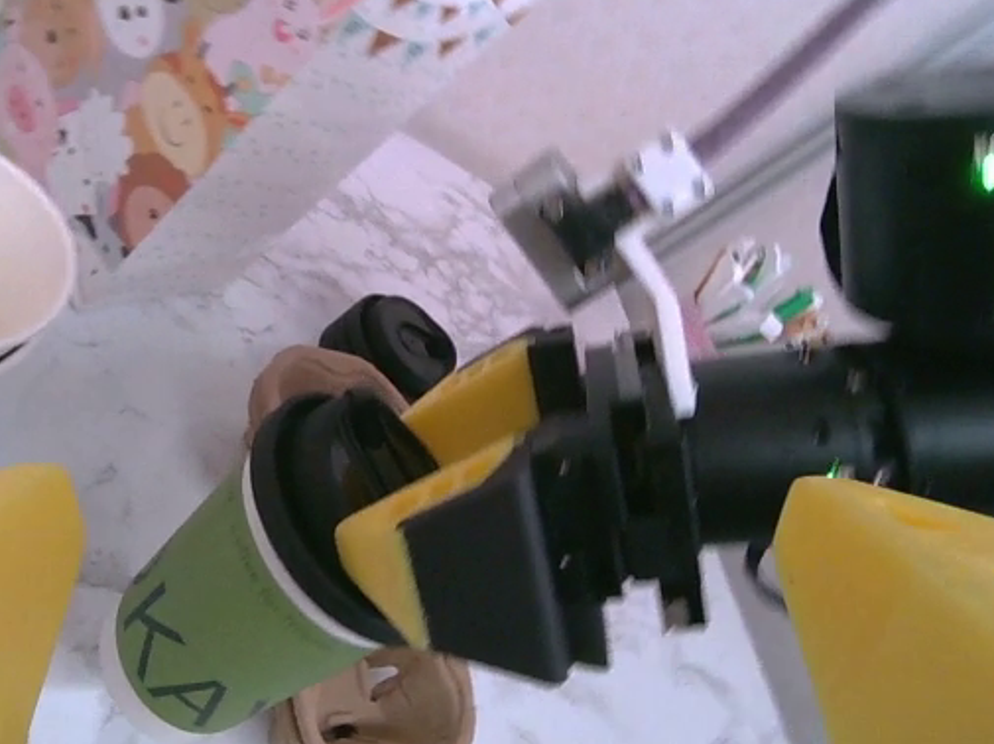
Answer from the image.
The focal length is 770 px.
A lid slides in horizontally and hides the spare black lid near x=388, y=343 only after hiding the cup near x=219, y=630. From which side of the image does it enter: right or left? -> left
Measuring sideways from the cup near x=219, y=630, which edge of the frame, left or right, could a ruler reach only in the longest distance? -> right
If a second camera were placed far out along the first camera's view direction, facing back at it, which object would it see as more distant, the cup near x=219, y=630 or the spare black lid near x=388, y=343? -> the cup
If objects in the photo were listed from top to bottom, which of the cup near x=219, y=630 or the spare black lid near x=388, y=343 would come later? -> the cup
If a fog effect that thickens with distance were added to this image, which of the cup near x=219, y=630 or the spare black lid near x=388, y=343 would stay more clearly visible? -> the cup
